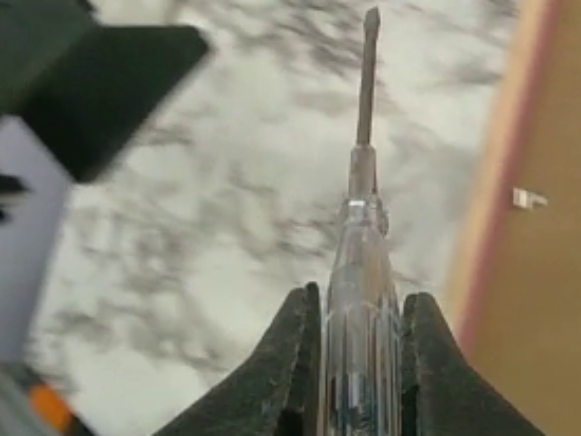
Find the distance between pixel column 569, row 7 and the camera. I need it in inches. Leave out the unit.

13.6

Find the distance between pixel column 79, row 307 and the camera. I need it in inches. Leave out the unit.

27.5

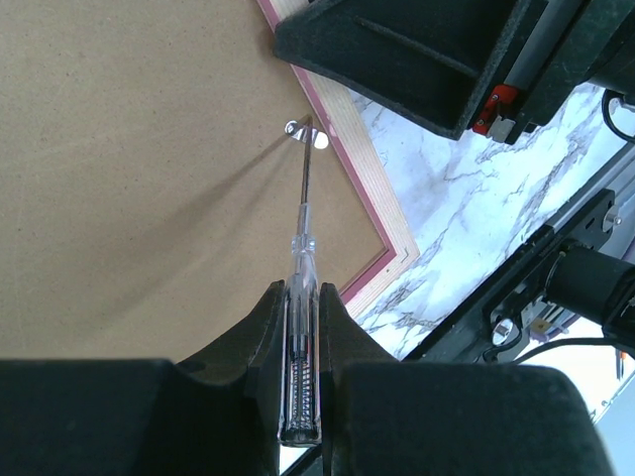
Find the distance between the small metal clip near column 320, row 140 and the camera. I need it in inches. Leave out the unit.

7.5

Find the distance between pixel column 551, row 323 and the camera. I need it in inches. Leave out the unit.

17.0

